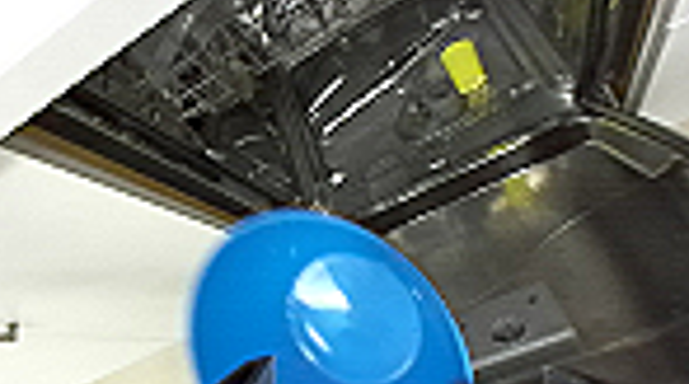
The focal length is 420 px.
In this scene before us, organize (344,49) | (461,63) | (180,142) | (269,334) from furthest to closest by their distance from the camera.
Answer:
(344,49), (461,63), (180,142), (269,334)

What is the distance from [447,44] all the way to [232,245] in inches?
28.93

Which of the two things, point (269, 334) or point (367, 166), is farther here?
point (367, 166)

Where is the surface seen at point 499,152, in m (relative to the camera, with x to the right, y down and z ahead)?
(0.263, -0.068, 0.718)

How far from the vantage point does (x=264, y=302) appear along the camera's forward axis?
0.871ft

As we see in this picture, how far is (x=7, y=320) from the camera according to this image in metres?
0.749

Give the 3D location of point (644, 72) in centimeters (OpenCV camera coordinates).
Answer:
(41.1, -16.4, 57.8)

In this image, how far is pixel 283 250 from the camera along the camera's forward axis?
0.867ft

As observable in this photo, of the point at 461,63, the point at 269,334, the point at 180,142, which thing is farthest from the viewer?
the point at 461,63

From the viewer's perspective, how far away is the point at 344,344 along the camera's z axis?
269 mm

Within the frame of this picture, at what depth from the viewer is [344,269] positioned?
0.899ft

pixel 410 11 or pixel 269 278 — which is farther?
pixel 410 11

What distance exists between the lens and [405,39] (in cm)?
89.4

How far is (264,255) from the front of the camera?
26.2 centimetres

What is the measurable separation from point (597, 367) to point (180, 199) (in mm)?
526

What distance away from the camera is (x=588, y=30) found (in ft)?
1.788

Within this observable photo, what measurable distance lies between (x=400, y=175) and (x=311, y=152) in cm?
18.5

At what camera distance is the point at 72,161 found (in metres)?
0.451

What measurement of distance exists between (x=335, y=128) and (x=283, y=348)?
0.704 m

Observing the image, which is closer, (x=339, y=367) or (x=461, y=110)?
(x=339, y=367)

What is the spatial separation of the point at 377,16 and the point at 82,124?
618 mm

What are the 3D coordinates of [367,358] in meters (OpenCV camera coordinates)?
(0.015, 0.104, 0.264)

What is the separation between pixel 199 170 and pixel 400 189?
354 millimetres
